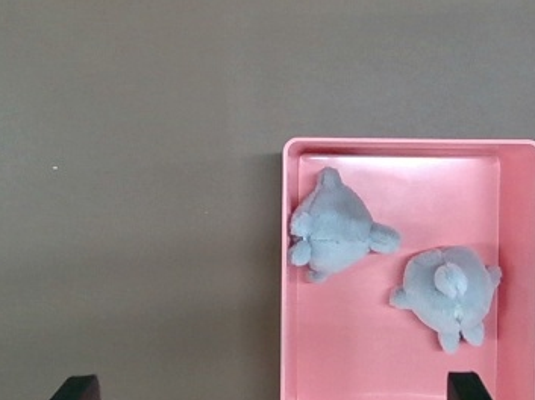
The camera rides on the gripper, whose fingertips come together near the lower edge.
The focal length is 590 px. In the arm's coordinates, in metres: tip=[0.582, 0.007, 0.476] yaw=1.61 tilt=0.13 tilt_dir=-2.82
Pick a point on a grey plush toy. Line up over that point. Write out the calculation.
Grey plush toy: pixel (334, 229)
Where the gripper would land: (312, 235)
Gap right in the picture ~ 0.020 m
Gap up in the picture ~ 0.005 m
Picture right, in the arm's axes = (cos(yaw), sin(yaw)) = (cos(1.61), sin(1.61)) = (-0.039, 0.999)
Picture up, in the arm's axes = (-sin(yaw), cos(yaw)) = (-0.999, -0.039)
Move = gap right * picture right + gap up * picture up = 0.020 * (-0.039, 0.999) + 0.005 * (-0.999, -0.039) = (-0.006, 0.020) m
Target = tip + move = (0.582, 0.007) + (-0.006, 0.020) = (0.576, 0.027) m
Distance to move = sqrt((-0.006)**2 + 0.020**2) = 0.021 m
Already lined up (within 0.02 m)? 0.021 >= 0.02, so no
